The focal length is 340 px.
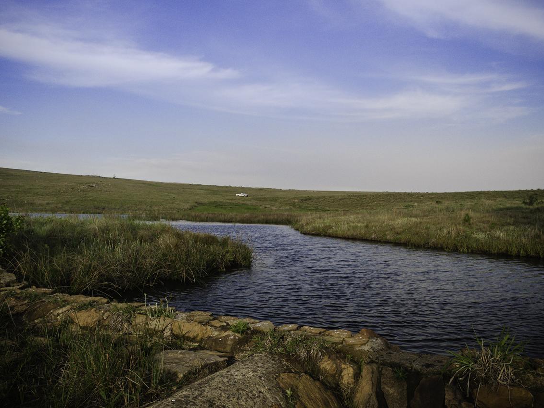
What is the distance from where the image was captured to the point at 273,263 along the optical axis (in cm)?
1875

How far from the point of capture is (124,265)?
12.7 m

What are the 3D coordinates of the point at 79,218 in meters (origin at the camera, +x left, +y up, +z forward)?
(10.67, -0.80, 18.90)

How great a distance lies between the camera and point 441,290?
521 inches

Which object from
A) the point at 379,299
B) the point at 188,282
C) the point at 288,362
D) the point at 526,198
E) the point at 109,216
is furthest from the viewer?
the point at 526,198

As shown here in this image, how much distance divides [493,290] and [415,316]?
5176mm

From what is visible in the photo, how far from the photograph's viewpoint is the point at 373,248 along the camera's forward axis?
24.9m

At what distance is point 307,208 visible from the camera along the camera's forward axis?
65261mm

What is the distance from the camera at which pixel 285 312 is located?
10.4m

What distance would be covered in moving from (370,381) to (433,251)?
20.7m

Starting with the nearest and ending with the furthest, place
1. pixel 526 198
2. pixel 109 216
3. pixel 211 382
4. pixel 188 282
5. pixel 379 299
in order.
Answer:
pixel 211 382
pixel 379 299
pixel 188 282
pixel 109 216
pixel 526 198

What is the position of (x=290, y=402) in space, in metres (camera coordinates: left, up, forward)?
(-0.22, -2.37, 4.10)

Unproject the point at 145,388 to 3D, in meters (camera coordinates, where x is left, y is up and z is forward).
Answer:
(1.57, -2.29, 4.24)

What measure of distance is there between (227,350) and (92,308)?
3247mm

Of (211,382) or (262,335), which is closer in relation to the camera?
(211,382)

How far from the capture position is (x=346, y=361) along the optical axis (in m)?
5.16

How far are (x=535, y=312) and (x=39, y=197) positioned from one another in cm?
6767

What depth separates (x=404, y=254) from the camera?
22057mm

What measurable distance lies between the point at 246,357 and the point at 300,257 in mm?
15810

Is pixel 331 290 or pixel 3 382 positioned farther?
pixel 331 290

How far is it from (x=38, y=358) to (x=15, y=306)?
10.3 feet

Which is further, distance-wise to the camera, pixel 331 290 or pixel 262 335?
pixel 331 290

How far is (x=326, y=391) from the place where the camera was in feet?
15.2
